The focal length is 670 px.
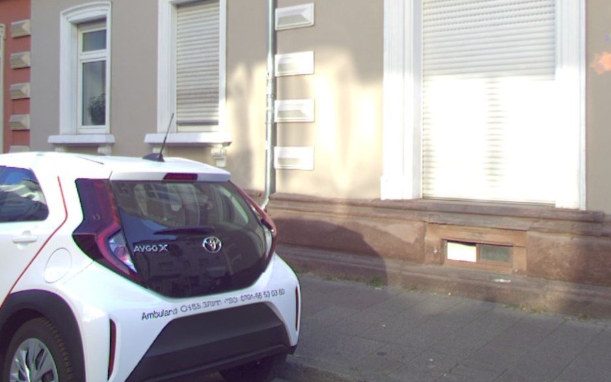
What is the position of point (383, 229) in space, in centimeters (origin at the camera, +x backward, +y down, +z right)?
(-691, 37, 78)

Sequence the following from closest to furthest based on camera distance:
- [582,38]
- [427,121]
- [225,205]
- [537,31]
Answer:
1. [225,205]
2. [582,38]
3. [537,31]
4. [427,121]

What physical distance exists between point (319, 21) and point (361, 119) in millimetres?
1204

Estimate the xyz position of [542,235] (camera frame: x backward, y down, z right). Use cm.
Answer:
(-596, 36, 205)

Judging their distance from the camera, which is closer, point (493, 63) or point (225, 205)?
point (225, 205)

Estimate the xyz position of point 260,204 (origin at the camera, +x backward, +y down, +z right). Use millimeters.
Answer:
(-4282, 78, -291)

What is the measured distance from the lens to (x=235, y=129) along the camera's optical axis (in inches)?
333

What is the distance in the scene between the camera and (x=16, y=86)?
11386mm

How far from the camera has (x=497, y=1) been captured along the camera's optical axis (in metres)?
6.46

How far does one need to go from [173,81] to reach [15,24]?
13.5ft

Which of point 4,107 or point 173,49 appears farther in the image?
point 4,107

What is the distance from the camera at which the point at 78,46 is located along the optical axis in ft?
34.9

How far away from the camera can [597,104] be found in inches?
227

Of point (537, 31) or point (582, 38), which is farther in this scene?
point (537, 31)

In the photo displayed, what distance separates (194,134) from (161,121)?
862mm

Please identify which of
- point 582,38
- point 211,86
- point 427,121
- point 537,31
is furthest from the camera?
point 211,86

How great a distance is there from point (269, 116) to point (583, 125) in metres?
3.60

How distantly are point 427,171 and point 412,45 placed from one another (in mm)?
1272

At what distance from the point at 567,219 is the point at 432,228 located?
4.19 feet

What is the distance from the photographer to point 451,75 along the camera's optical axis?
6775mm

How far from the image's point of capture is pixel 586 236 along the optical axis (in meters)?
5.76

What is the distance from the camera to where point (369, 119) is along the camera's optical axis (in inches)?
278

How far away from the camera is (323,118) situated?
7425 millimetres
